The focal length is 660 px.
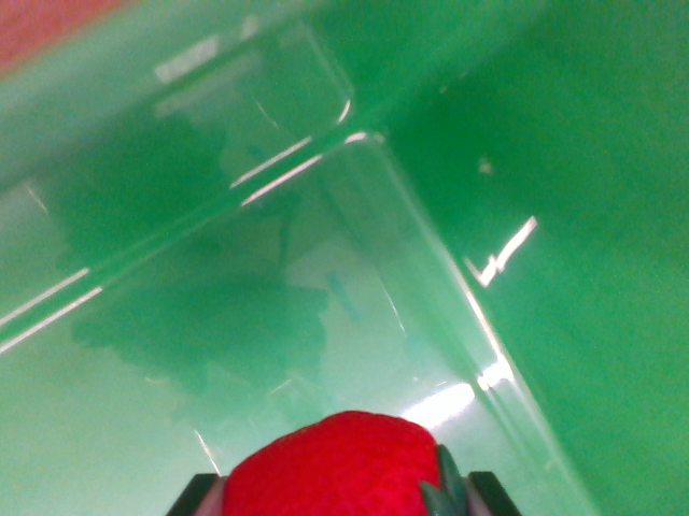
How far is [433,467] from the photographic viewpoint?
133 millimetres
